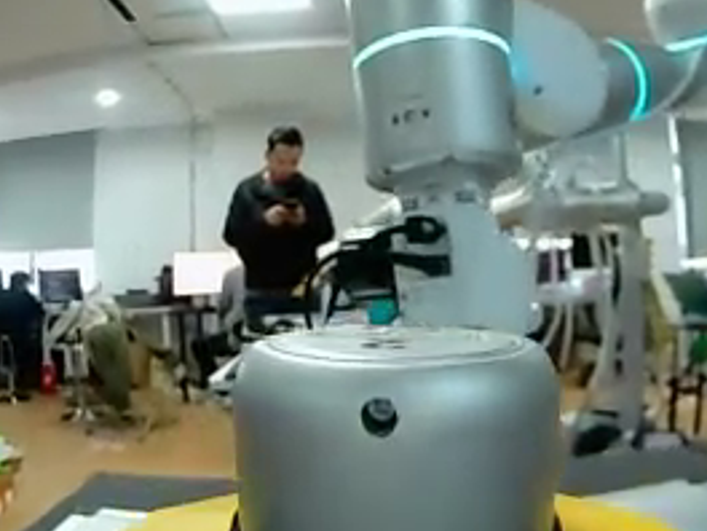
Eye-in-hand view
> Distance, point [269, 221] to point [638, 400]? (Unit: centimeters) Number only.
188.3
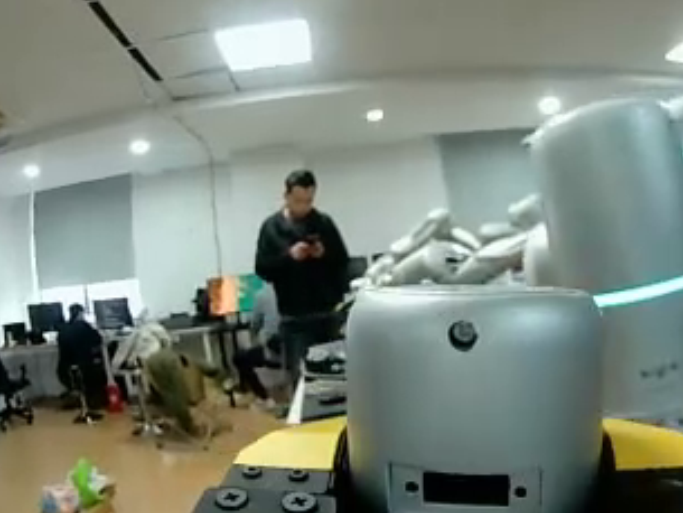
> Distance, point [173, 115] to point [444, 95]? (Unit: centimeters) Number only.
237.7
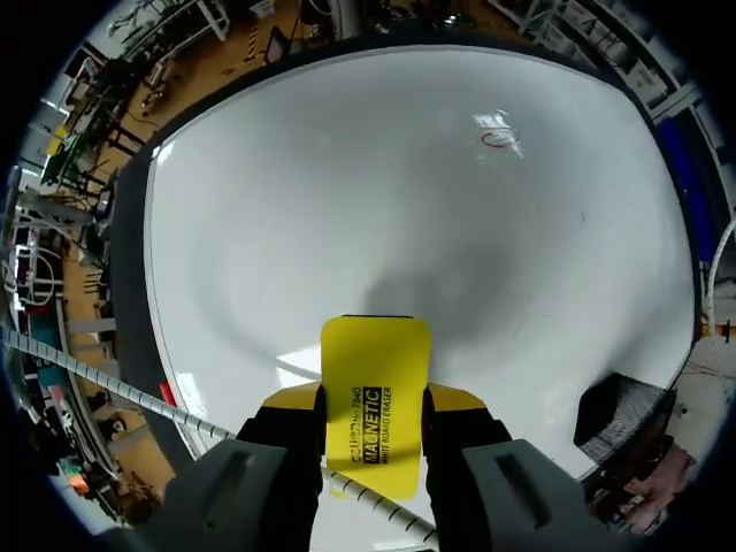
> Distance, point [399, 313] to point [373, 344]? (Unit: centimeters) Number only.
7.1
